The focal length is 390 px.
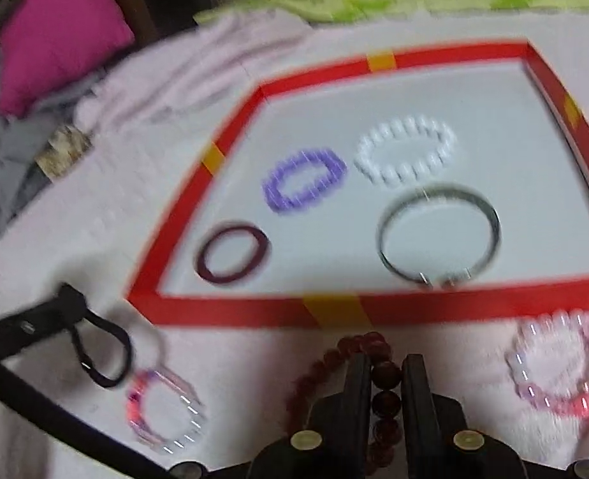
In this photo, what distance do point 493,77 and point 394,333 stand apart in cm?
25.2

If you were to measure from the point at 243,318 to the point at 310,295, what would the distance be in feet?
0.153

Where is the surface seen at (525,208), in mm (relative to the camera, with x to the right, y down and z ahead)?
(122, -18, 183)

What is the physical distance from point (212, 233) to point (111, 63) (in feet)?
2.435

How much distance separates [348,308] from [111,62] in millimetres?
871

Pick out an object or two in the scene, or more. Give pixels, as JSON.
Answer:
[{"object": "dark red bead bracelet", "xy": [384, 379]}, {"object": "silver bangle", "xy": [439, 235]}, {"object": "dark red bangle", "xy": [232, 252]}, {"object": "white bead bracelet", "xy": [407, 150]}, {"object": "purple bead bracelet", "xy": [305, 181]}, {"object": "pink bead bracelet", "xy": [558, 364]}]

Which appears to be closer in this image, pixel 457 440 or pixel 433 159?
pixel 457 440

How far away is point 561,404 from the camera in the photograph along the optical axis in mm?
114

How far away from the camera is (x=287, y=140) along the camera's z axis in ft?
1.040

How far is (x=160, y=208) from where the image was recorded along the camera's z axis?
343mm

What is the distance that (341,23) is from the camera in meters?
0.592

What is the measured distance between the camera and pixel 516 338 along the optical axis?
141mm

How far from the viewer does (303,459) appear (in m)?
0.073

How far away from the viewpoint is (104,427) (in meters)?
0.199

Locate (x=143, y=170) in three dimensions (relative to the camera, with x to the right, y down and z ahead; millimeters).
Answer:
(-172, -77, 413)

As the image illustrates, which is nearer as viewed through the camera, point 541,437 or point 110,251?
point 541,437

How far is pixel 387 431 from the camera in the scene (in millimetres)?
112
